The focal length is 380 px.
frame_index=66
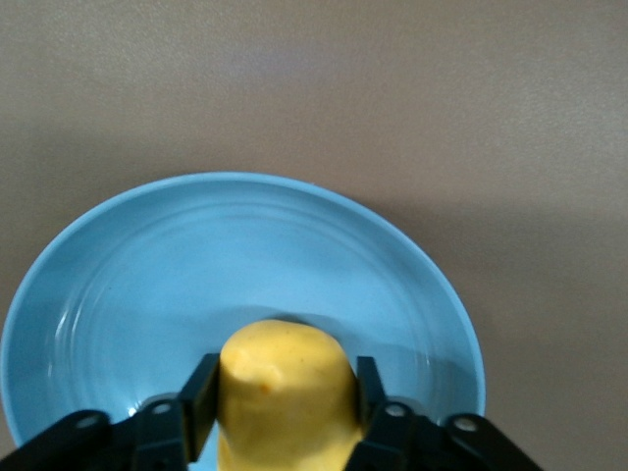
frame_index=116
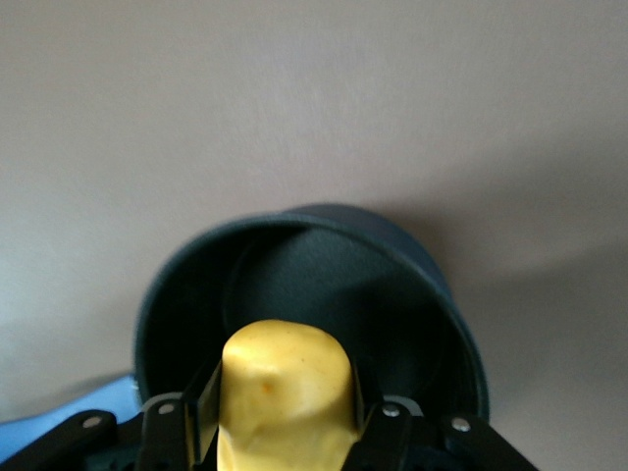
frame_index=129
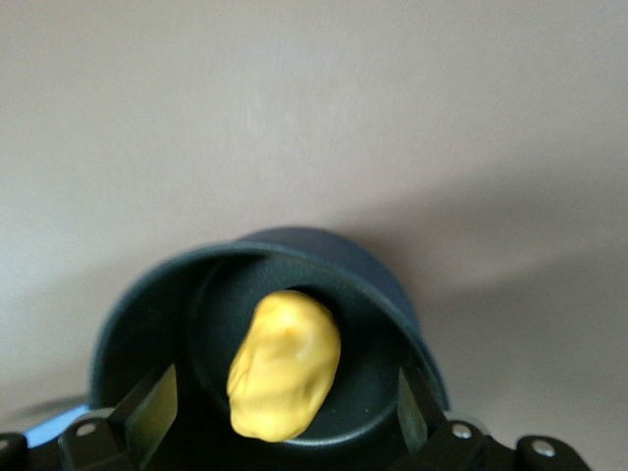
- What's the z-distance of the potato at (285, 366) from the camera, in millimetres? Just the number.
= 188
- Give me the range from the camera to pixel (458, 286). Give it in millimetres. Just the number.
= 230
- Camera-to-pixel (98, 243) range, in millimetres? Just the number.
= 275
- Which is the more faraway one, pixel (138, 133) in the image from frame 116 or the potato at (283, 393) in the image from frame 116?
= pixel (138, 133) in the image from frame 116
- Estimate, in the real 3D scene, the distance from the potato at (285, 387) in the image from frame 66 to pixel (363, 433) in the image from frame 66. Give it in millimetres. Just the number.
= 31
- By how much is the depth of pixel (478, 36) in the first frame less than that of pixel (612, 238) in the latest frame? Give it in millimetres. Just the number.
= 67
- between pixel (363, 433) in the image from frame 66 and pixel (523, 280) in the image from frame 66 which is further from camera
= pixel (523, 280) in the image from frame 66
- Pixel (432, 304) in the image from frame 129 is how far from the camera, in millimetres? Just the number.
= 235
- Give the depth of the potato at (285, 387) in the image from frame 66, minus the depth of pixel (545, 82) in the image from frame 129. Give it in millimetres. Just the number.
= -69
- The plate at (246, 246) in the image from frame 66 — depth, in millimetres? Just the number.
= 157
